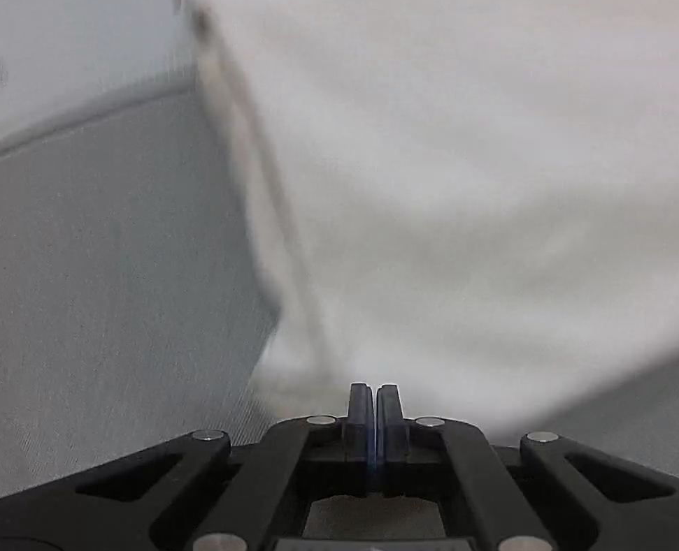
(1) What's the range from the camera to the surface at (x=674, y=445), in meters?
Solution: around 0.200 meters
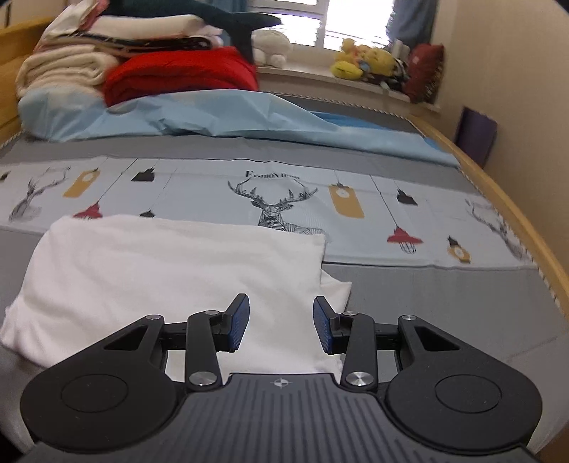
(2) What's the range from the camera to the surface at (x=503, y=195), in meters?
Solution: around 0.628 meters
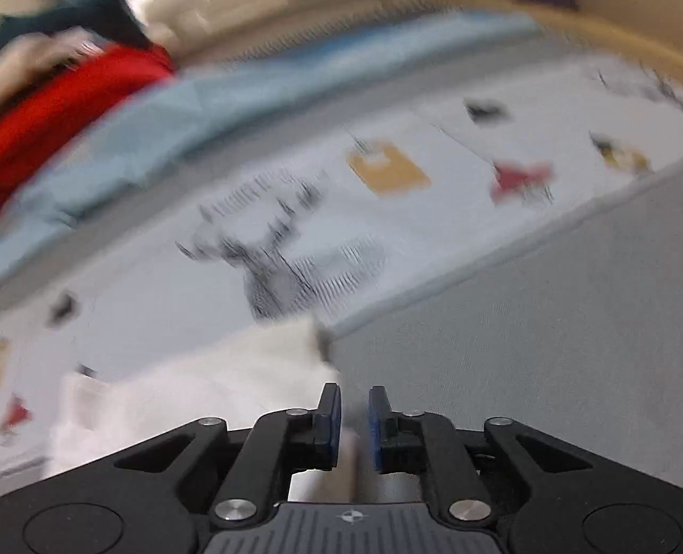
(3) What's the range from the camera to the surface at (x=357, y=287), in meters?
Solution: around 0.316 meters
